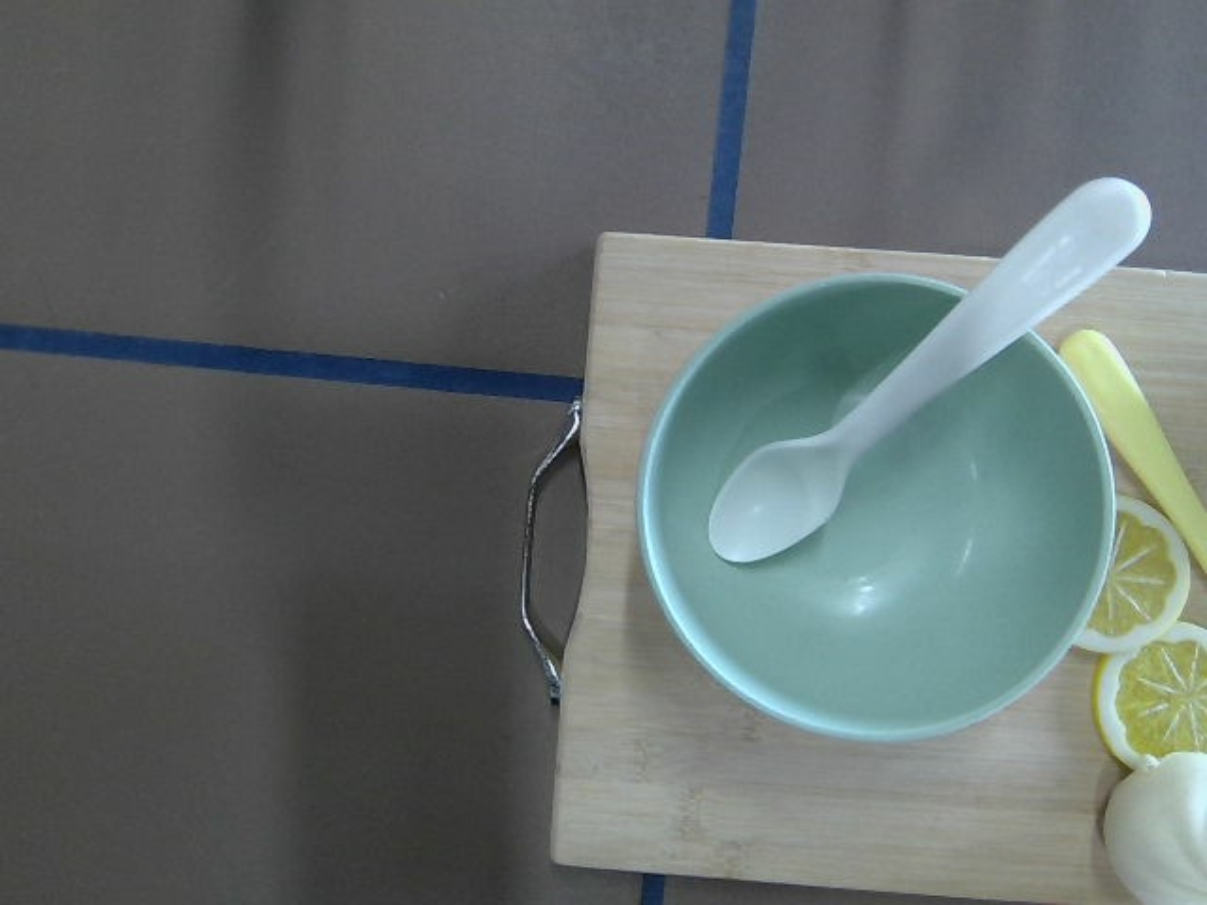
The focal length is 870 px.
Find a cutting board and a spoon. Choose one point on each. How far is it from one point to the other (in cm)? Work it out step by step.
Cutting board: pixel (755, 813), depth ≈ 32.5 cm
Spoon: pixel (904, 396), depth ≈ 25.9 cm
Gap in the image plane ≈ 15.5 cm
Depth gap = 32.5 - 25.9 = 6.6 cm
Straight-line distance = sqrt(gap in the image plane^2 + depth gap^2) = sqrt(15.5^2 + 6.6^2) = 16.8 cm
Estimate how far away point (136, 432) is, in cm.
34.4
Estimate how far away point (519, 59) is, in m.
0.340
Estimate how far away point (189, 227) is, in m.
0.343
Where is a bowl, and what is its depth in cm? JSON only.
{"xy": [876, 500], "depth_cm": 30.2}
